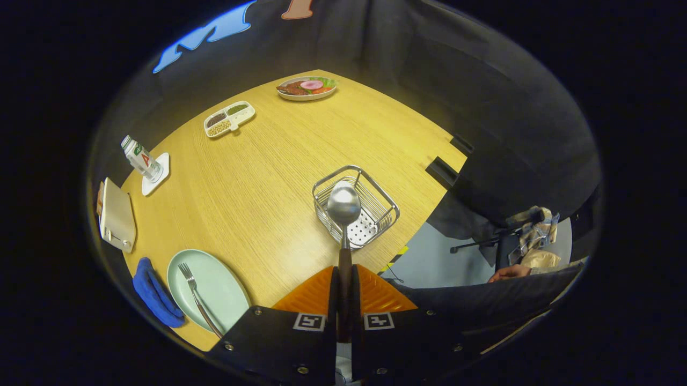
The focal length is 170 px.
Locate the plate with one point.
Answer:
(214,281)

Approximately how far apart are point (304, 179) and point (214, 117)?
1.323 ft

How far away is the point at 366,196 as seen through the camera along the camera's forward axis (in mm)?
293

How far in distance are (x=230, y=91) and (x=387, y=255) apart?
77.4 centimetres

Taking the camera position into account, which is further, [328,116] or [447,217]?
[447,217]

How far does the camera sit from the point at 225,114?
0.354m

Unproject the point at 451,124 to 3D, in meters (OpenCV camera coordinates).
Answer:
(0.504, -0.398, 0.670)

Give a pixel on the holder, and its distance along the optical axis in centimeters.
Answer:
(364, 227), 27.4 centimeters

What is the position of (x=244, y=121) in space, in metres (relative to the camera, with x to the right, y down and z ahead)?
(-0.276, -0.224, 0.357)

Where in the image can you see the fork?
(197, 297)

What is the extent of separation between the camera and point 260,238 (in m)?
0.244

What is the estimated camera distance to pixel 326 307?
0.078 metres

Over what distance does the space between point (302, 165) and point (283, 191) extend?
70mm

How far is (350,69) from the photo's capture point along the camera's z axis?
2.315 feet

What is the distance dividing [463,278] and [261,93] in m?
1.784

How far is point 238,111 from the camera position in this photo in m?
0.364

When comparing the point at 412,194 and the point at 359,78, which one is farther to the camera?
the point at 359,78

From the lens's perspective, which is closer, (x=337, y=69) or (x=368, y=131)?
(x=368, y=131)

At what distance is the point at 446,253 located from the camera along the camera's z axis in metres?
1.079

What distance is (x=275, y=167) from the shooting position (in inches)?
12.12
